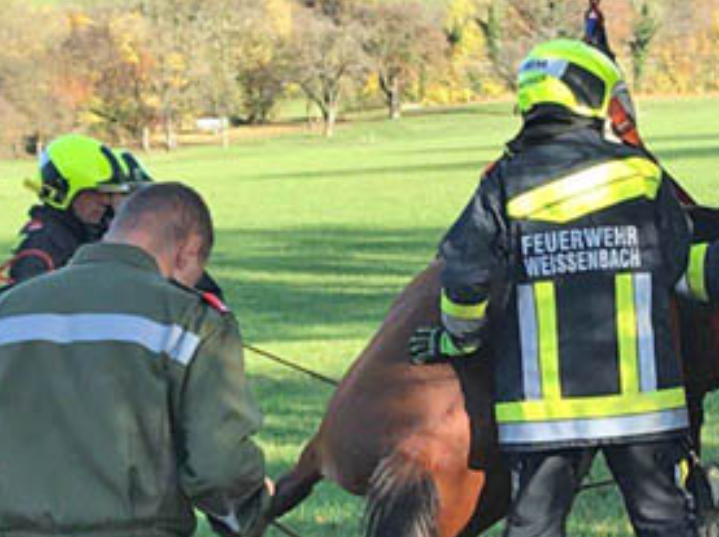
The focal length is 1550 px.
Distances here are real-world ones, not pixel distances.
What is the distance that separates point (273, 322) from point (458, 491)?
52.2 ft

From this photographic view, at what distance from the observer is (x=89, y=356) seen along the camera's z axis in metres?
3.82

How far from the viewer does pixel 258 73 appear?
80206 millimetres

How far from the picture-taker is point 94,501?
3763 mm

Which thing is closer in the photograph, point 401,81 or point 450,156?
point 450,156

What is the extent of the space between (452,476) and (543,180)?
1.13m

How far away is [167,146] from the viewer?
75.0 metres

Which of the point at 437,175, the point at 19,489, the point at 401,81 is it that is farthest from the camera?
the point at 401,81

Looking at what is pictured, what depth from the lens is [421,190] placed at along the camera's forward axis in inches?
1590

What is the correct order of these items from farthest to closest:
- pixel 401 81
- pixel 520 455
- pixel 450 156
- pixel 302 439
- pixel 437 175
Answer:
pixel 401 81
pixel 450 156
pixel 437 175
pixel 302 439
pixel 520 455

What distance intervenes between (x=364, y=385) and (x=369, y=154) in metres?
54.1

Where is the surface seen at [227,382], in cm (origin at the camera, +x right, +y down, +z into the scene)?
(-33, 29, 392)

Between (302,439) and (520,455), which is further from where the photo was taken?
(302,439)

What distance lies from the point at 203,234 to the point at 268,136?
71.5m

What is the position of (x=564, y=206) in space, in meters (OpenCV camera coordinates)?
(0.72, -0.22, 5.41)

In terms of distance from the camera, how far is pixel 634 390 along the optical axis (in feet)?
17.5

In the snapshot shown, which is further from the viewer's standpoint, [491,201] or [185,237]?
[491,201]

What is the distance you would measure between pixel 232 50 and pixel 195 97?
10.6 feet

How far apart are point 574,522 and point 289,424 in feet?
18.7

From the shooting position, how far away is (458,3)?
250 ft

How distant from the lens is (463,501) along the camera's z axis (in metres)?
5.67

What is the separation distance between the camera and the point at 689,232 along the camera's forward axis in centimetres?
562

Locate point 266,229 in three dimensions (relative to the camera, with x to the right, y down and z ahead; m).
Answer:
(-2.03, -0.84, 34.38)
